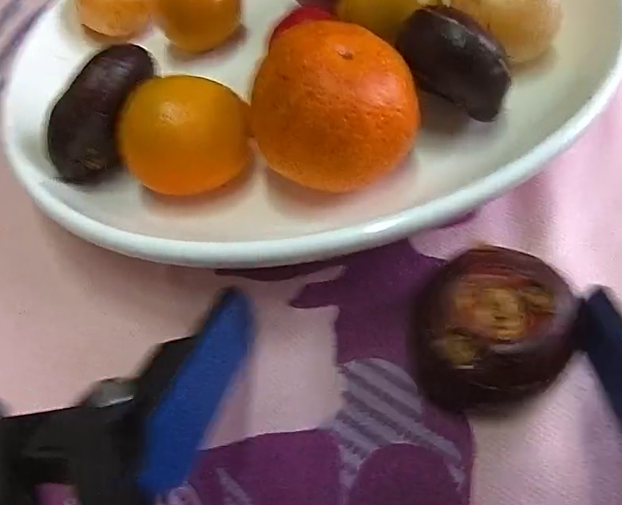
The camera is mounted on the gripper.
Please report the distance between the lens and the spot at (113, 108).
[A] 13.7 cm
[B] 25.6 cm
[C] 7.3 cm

[A] 13.7 cm

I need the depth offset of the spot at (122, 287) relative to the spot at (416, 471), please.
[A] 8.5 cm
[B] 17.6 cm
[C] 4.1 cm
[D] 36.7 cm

[C] 4.1 cm

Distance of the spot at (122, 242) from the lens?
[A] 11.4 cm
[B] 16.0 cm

[A] 11.4 cm

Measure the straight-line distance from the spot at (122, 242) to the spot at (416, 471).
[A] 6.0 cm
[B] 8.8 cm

[B] 8.8 cm

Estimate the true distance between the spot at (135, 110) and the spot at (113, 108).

1.2 cm.

